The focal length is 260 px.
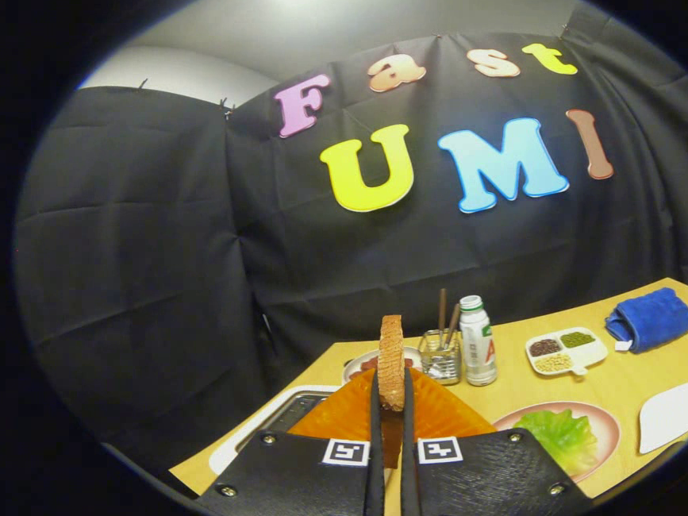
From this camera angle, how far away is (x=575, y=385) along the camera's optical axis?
25.4cm

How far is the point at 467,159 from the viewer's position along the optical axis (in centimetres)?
69.3

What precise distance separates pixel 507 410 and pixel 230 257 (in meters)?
1.054

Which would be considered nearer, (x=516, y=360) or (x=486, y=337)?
(x=486, y=337)

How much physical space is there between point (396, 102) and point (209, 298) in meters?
1.061

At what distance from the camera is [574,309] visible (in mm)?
486

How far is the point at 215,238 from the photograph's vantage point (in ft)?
3.116

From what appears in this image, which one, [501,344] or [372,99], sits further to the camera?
[372,99]

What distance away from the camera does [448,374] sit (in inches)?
17.16

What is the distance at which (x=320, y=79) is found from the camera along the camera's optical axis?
88.7cm

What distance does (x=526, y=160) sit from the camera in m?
0.606

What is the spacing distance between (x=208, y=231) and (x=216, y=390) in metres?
0.680

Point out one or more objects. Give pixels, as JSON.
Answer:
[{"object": "pink plate", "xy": [613, 429]}]

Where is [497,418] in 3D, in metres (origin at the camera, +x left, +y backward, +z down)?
(-0.230, -0.284, 0.299)

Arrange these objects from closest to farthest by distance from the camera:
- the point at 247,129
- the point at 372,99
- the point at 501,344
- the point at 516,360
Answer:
the point at 516,360
the point at 501,344
the point at 372,99
the point at 247,129

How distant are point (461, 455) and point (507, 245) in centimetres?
77.9

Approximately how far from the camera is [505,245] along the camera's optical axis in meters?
0.673

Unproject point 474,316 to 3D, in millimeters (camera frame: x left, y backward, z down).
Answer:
(-215, -385, 113)
